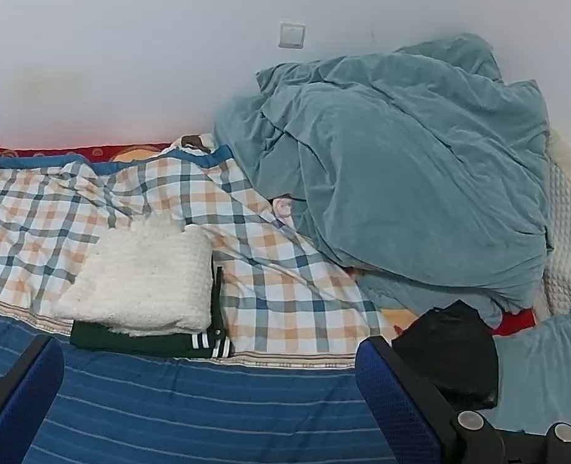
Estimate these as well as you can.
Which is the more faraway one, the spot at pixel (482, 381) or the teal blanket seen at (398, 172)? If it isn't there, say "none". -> Looks like the teal blanket seen at (398, 172).
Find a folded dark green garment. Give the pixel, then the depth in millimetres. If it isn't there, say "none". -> (149, 340), 803 mm
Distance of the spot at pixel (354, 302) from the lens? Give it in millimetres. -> Looks like 982 mm.
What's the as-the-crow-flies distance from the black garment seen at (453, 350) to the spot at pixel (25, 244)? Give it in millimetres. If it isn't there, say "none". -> Around 1184 mm, point to point.
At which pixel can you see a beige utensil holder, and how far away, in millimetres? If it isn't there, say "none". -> none
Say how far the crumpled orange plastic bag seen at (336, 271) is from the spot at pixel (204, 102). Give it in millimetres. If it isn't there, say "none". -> none
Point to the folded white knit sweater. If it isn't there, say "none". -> (143, 286)
